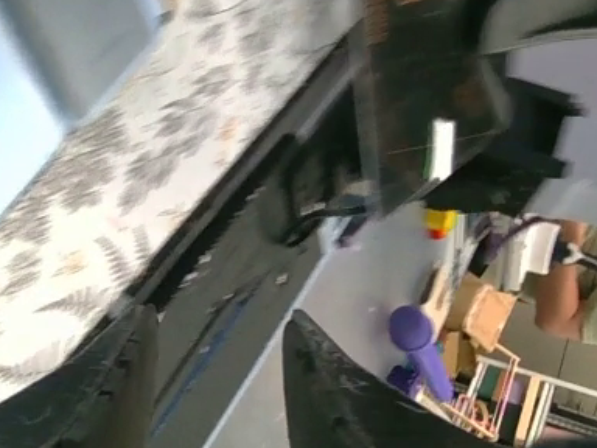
Query: Please give distance of the point at <263, 69> from the point at <333, 372>. Answer in cm.
Result: 31.8
Query: The point at <179, 10> and the point at <263, 69>: how much farther off is the second one, in cm?
Result: 8.4
Query: Does the point at <333, 372> or the point at <280, 24> sit farther from the camera?
Result: point at <280, 24>
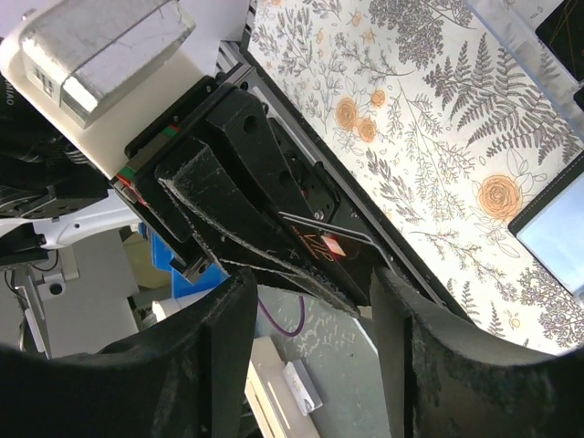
Query: Please give distance of the point at <440, 276> from the point at <374, 96>. Answer in cm.
Result: 21.2
Query: Does the point at <374, 96> or the point at <238, 96> sit farther from the camera?
Result: point at <374, 96>
